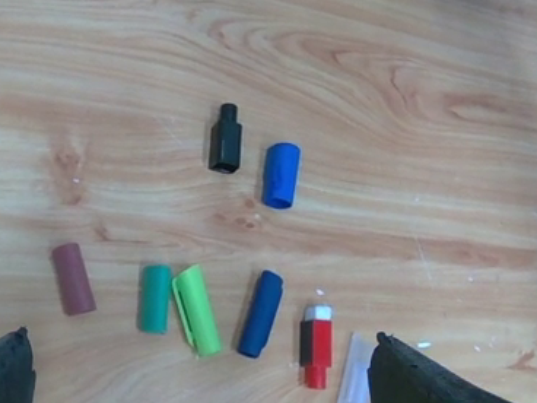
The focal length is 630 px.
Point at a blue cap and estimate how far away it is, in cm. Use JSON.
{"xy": [267, 294], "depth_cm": 30.3}
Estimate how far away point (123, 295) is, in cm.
28.7
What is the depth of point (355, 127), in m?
0.355
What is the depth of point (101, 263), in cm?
28.6
